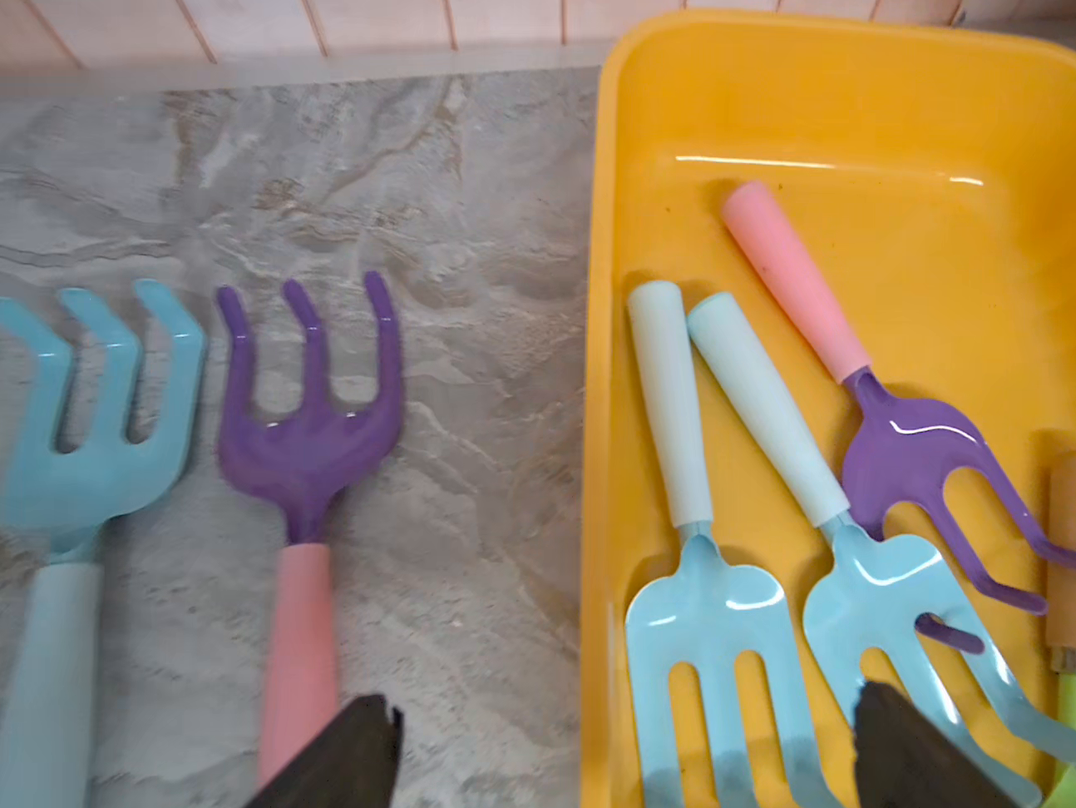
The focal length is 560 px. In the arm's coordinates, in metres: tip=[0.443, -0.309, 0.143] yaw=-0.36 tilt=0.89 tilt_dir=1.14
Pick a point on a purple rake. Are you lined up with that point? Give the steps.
Purple rake: pixel (909, 453)
Spot straight below the gripper: (593, 683)
Offset right in the picture ≈ 0.129 m
Offset up in the picture ≈ 0.081 m
Picture right, in the arm's axes = (cos(yaw), sin(yaw)) = (cos(-0.36), sin(-0.36)) = (0.936, -0.352)
Picture up, in the arm's axes = (-sin(yaw), cos(yaw)) = (0.352, 0.936)
Move = offset right × picture right + offset up × picture up = 0.129 × (0.936, -0.352) + 0.081 × (0.352, 0.936) = (0.149, 0.030) m
Goal = tip + move = (0.443, -0.309) + (0.149, 0.030) = (0.592, -0.279) m
Length of the move = √(0.149² + 0.030²) = 0.152 m
Lined up (within 0.02 m)? 0.152 ≥ 0.02, so no
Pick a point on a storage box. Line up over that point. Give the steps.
Storage box: pixel (1004, 299)
Spot straight below the gripper: (593, 683)
Offset right in the picture ≈ 0.199 m
Offset up in the picture ≈ 0.159 m
Picture right, in the arm's axes = (cos(yaw), sin(yaw)) = (cos(-0.36), sin(-0.36)) = (0.936, -0.352)
Picture up, in the arm's axes = (-sin(yaw), cos(yaw)) = (0.352, 0.936)
Move = offset right × picture right + offset up × picture up = 0.199 × (0.936, -0.352) + 0.159 × (0.352, 0.936) = (0.242, 0.079) m
Goal = tip + move = (0.443, -0.309) + (0.242, 0.079) = (0.685, -0.230) m
Length of the move = √(0.242² + 0.079²) = 0.255 m
Lined up to begin with (within 0.02 m)? 0.255 ≥ 0.02, so no
